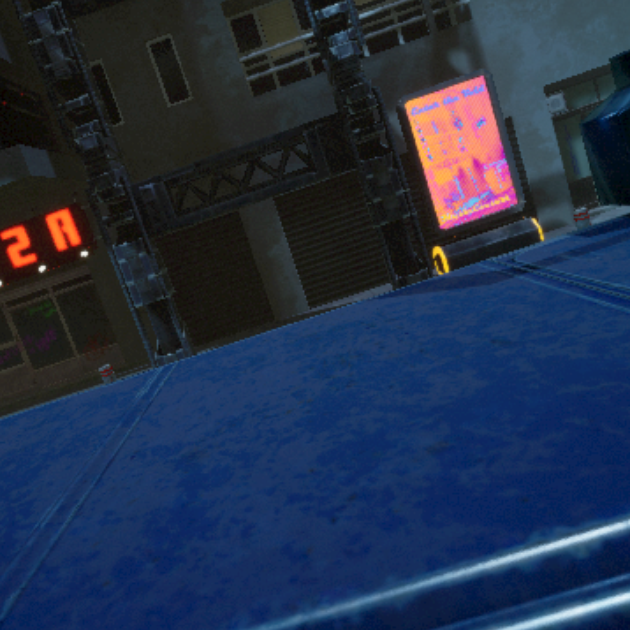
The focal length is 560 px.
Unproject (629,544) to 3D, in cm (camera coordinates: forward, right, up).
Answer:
(48, 25, -18)

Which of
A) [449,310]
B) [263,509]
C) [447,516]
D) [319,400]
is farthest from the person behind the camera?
[449,310]

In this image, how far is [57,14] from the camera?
28.9ft

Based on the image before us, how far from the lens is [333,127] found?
9.70 metres

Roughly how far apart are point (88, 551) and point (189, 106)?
11.7m

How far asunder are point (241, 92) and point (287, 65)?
106 centimetres

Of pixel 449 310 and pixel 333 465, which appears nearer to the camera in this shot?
pixel 333 465

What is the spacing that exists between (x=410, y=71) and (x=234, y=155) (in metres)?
4.30

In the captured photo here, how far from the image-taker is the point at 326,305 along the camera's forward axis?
12.1 meters

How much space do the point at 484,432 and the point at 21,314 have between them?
1340 centimetres

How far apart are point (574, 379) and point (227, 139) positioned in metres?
11.5

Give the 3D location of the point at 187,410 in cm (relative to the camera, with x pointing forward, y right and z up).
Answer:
(115, -27, -20)

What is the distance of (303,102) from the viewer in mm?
11350

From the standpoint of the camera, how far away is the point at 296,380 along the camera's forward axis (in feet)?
3.65

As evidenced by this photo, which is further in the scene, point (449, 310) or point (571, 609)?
point (449, 310)

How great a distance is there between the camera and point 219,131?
11.4 m

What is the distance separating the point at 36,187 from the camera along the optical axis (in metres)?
9.64

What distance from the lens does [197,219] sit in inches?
385

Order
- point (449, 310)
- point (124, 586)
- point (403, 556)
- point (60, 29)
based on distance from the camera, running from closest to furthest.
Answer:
1. point (403, 556)
2. point (124, 586)
3. point (449, 310)
4. point (60, 29)

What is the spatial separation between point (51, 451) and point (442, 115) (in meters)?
11.7

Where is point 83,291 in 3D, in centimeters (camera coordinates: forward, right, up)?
(1221, -520, 54)

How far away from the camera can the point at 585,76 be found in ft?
38.8

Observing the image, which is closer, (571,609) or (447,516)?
(571,609)
